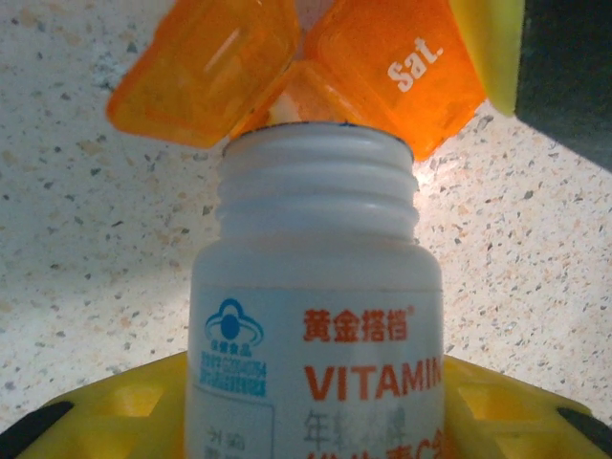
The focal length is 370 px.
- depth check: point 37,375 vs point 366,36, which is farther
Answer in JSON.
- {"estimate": "point 37,375"}
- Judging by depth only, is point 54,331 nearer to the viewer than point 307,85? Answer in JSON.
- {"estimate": false}
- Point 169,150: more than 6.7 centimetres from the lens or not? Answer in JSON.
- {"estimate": true}
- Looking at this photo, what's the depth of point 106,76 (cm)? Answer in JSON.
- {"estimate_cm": 8.7}
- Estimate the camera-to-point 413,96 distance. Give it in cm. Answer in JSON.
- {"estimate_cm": 8.2}
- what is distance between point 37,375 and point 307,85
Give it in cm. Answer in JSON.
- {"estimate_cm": 11.9}
